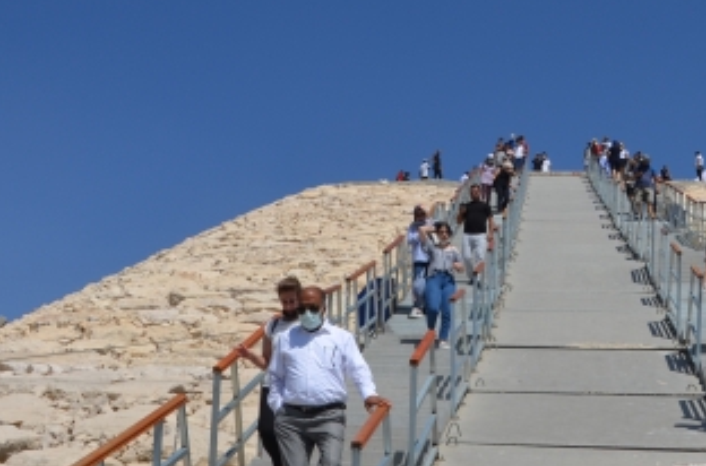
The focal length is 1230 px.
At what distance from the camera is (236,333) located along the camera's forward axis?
51.3 feet

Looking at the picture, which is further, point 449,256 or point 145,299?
point 145,299

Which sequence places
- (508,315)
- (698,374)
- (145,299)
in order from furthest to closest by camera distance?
1. (145,299)
2. (508,315)
3. (698,374)

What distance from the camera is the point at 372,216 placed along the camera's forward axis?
1181 inches

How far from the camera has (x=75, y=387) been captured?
41.1 ft

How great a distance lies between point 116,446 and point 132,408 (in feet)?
16.9

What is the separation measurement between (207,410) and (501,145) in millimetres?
20867

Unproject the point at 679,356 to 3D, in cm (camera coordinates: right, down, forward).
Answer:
(341, 128, 1254)

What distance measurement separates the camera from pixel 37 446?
10747 millimetres

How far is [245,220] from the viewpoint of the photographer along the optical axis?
31.0 m

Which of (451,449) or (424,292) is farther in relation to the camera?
(424,292)

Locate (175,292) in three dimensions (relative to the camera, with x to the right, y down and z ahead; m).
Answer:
(-2.64, 0.93, 19.14)

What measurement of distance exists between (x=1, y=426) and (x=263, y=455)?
3.52 m

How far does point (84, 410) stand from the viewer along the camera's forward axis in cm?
1176

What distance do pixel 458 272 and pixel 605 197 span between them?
1643cm

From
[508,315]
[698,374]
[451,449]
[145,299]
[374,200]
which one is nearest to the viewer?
[451,449]

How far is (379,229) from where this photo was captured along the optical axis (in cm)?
2689

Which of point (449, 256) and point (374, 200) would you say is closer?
point (449, 256)

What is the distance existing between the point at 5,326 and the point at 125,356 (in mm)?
3544

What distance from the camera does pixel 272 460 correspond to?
802 cm

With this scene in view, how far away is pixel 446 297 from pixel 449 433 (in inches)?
73.4

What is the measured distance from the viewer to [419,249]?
43.7 feet

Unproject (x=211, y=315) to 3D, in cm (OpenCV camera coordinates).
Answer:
(-189, 114, 1716)
